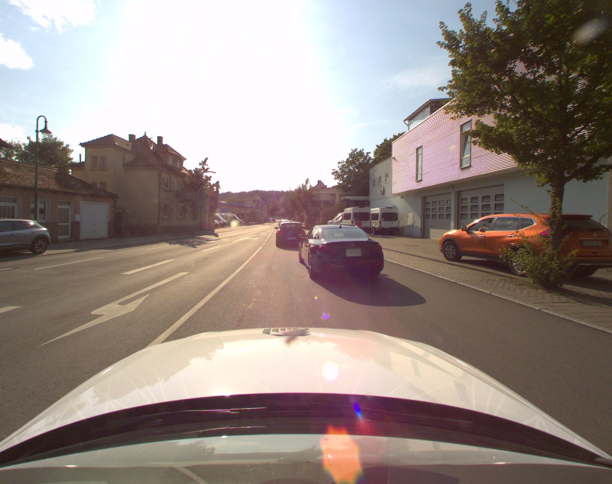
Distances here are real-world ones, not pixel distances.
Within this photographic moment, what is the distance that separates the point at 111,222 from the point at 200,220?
619 inches

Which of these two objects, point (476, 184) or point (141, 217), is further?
point (141, 217)

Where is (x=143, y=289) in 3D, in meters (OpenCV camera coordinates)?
(-3.60, 1.03, 6.08)

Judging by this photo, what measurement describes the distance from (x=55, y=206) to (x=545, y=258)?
72.4 ft

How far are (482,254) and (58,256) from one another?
647 inches

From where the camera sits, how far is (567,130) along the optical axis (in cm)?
668

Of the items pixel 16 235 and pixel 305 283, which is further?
pixel 16 235

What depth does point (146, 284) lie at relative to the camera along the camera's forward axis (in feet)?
22.2

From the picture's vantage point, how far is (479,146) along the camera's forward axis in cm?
759

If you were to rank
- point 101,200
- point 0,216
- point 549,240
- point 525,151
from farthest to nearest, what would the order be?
point 101,200 > point 0,216 > point 525,151 > point 549,240

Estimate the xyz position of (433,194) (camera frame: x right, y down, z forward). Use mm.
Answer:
(9913, -3789, 23306)

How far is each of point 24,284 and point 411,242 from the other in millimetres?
18669

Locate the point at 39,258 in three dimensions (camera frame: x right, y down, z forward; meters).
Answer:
(-10.95, 0.66, 10.90)

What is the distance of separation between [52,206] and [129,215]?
11102 mm

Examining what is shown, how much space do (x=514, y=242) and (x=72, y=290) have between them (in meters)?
9.90

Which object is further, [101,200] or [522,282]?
[101,200]

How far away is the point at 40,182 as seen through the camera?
49.8 ft

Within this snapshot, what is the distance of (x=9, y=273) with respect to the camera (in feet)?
25.4

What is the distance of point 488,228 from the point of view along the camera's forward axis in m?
9.27

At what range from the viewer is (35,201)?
51.2 feet

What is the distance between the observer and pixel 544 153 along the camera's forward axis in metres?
6.35

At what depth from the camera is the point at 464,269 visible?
8850mm

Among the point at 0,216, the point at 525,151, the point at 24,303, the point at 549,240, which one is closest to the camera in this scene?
the point at 24,303
